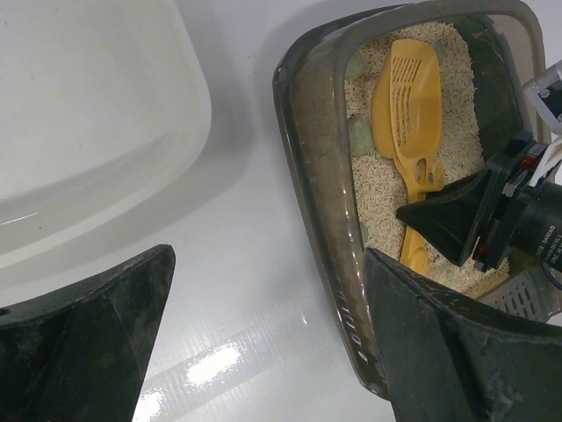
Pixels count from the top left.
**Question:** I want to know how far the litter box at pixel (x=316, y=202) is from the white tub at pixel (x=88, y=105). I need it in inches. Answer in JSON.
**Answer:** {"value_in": 8.4}

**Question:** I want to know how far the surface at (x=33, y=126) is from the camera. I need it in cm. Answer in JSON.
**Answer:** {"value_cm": 28.3}

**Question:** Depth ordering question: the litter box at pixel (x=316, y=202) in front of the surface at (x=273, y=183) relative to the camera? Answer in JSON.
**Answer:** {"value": true}

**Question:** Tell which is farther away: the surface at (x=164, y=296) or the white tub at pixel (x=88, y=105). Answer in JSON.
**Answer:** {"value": "white tub at pixel (x=88, y=105)"}

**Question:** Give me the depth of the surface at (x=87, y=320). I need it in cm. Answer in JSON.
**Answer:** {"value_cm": 8.6}

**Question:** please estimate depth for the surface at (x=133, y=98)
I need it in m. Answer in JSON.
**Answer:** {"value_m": 0.304}

